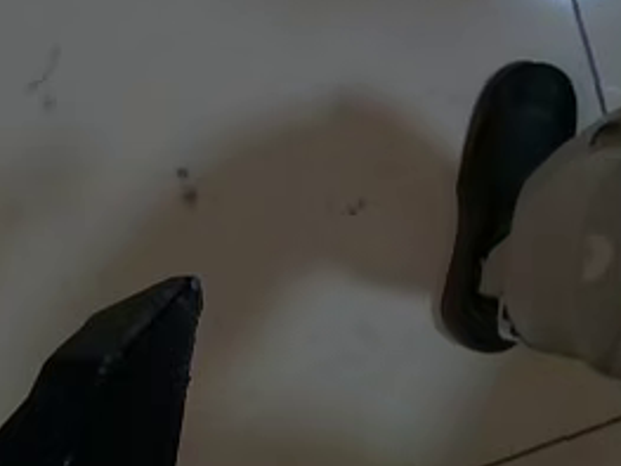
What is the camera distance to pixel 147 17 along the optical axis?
600mm

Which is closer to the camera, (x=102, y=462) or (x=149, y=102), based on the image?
(x=102, y=462)

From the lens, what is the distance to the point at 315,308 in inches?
24.97

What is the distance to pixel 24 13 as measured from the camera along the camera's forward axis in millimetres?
603

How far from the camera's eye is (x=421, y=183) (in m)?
0.616

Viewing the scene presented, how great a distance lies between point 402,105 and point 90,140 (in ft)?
0.655

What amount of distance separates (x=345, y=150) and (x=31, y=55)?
0.674 feet

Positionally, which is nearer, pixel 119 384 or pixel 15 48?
pixel 119 384

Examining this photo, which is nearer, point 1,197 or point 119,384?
point 119,384

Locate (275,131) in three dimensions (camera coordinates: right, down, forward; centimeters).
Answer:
(-2.2, -6.6, 61.0)

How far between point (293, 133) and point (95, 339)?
1.714 feet

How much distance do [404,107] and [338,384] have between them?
192mm

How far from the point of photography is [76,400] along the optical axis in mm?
84

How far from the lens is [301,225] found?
624mm

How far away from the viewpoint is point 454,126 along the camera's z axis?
60.6 centimetres

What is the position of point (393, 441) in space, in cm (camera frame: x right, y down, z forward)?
(5.8, 14.2, 65.1)

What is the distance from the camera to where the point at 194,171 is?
0.617m

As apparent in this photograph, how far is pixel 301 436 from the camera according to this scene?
653 millimetres

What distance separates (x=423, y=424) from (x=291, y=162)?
0.201 meters

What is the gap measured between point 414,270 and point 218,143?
153 mm

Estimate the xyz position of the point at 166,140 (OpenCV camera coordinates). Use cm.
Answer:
(-9.0, -6.0, 61.4)
